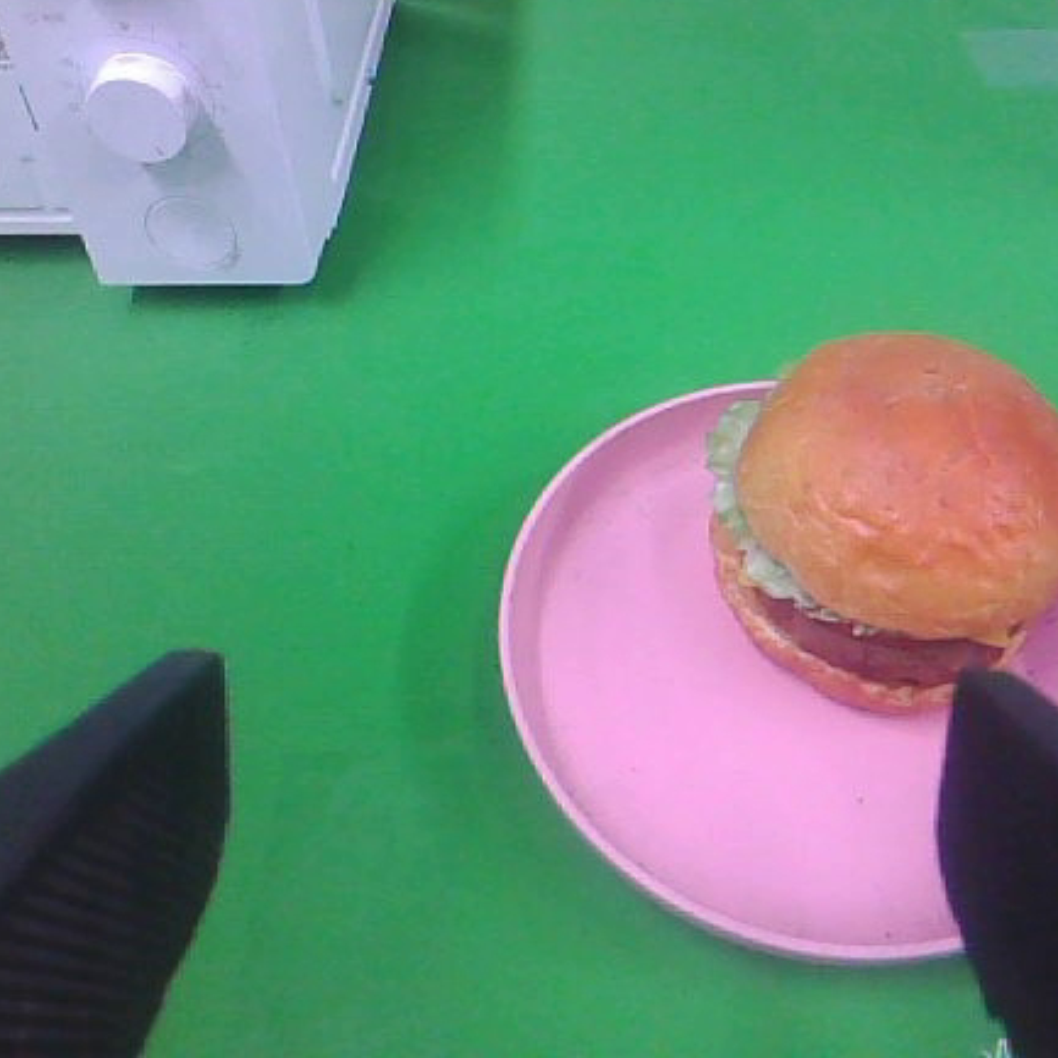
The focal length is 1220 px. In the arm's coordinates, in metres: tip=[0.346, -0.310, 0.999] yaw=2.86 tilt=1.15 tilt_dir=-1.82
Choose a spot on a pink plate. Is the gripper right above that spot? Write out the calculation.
Pink plate: pixel (631, 790)
Spot straight below the gripper: below the image
Offset right in the image ≈ -0.001 m
Offset up in the image ≈ 0.122 m
Image right, in the arm's axes = (cos(yaw), sin(yaw)) = (cos(2.86), sin(2.86)) = (-0.961, 0.278)
Image up, in the arm's axes = (-sin(yaw), cos(yaw)) = (-0.278, -0.961)
Move = offset right × image right + offset up × image up = -0.001 × (-0.961, 0.278) + 0.122 × (-0.278, -0.961) = (-0.033, -0.118) m
Goal = tip + move = (0.346, -0.310) + (-0.033, -0.118) = (0.313, -0.428) m
Length of the move = √((-0.033)² + (-0.118)²) = 0.123 m
Lined up (within 0.02 m)? 0.123 ≥ 0.02, so no
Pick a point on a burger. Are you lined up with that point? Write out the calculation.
Burger: pixel (902, 509)
Spot straight below the gripper: below the image
Offset right in the image ≈ 0.076 m
Offset up in the image ≈ 0.153 m
Image right, in the arm's axes = (cos(yaw), sin(yaw)) = (cos(2.86), sin(2.86)) = (-0.961, 0.278)
Image up, in the arm's axes = (-sin(yaw), cos(yaw)) = (-0.278, -0.961)
Move = offset right × image right + offset up × image up = 0.076 × (-0.961, 0.278) + 0.153 × (-0.278, -0.961) = (-0.116, -0.126) m
Goal = tip + move = (0.346, -0.310) + (-0.116, -0.126) = (0.230, -0.436) m
Length of the move = √((-0.116)² + (-0.126)²) = 0.171 m
Lined up (within 0.02 m)? 0.171 ≥ 0.02, so no
